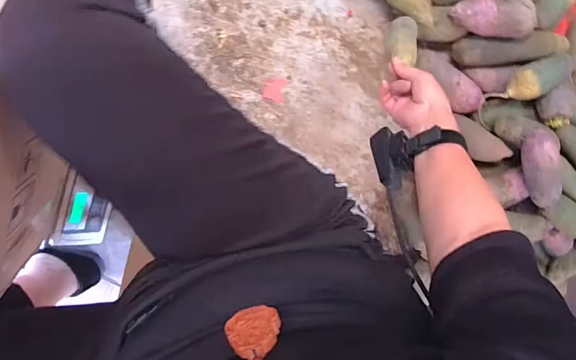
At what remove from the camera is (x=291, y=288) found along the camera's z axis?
0.343 m

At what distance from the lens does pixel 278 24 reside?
2.226ft

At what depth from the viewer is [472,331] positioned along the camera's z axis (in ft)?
0.731

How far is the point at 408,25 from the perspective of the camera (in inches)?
23.98

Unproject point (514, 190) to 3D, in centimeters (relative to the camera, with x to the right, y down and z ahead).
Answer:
(40.6, 3.2, 72.2)

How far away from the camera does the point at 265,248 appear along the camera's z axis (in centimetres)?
38.3

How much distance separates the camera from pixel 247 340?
263 mm

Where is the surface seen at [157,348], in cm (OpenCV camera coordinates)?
(-9.5, 13.6, 32.3)

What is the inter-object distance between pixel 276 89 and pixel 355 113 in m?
0.143

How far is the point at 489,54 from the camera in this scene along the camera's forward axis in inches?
25.85

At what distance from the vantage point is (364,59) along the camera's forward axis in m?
0.722

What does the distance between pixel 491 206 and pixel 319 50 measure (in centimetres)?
41.9

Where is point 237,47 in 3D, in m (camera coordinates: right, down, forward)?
(-0.078, -0.209, 0.680)

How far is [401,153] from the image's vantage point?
1.613 feet
